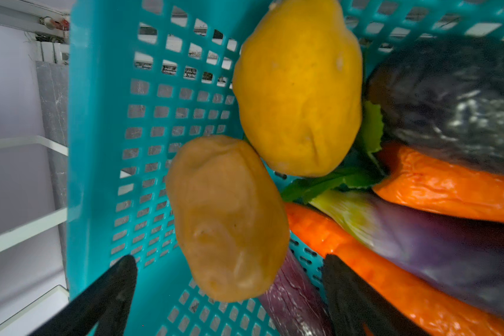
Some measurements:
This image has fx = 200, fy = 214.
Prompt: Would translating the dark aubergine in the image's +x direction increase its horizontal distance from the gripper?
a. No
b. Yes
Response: b

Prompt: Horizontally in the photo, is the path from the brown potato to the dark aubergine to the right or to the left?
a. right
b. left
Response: a

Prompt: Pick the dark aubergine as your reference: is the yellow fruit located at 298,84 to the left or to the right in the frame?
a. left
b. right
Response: a

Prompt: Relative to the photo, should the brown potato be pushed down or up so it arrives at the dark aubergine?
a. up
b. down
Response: a

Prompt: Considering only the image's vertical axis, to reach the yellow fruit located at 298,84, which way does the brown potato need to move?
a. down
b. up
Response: b

